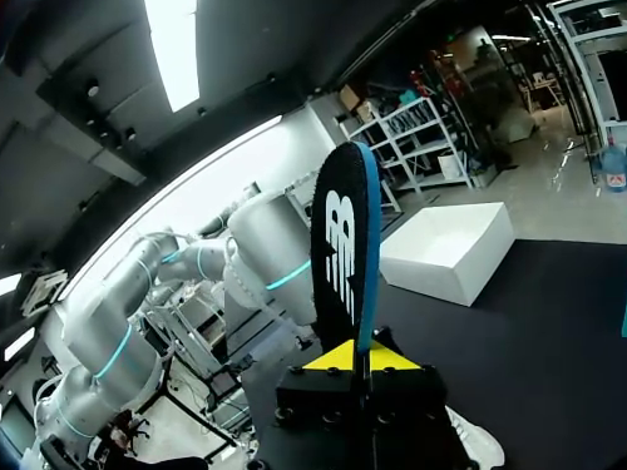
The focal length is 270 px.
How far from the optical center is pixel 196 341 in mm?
1886

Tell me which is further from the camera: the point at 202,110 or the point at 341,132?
the point at 341,132

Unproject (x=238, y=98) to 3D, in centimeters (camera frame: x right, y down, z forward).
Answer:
(-155.6, -263.1, 452.2)

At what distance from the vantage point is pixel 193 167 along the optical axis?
4384mm

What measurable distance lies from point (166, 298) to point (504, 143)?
5380mm

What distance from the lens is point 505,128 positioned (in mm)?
3623

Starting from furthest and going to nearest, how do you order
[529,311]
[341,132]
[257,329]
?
[341,132] > [257,329] > [529,311]

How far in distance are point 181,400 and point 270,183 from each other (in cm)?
393.2

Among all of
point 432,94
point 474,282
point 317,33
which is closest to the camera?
point 474,282

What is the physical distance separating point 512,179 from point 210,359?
12.536 feet

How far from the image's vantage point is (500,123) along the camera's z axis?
3684mm

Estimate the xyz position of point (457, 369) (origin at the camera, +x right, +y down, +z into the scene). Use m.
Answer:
(0.295, 0.289, 0.447)

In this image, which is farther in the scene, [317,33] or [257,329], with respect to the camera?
[317,33]

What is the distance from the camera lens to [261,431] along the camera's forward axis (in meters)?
0.61

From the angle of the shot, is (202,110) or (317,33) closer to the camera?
(317,33)

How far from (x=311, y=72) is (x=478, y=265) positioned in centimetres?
525.4

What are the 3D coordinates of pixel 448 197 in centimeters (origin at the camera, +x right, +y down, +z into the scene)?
(186.0, -54.7, 330.8)

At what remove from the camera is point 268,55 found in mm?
3631

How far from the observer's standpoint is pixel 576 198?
1.49 metres

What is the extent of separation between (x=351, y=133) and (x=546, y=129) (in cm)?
388.9

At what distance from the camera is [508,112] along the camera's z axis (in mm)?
3575

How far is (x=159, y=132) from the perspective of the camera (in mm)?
3846

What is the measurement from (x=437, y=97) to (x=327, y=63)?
2.44 metres
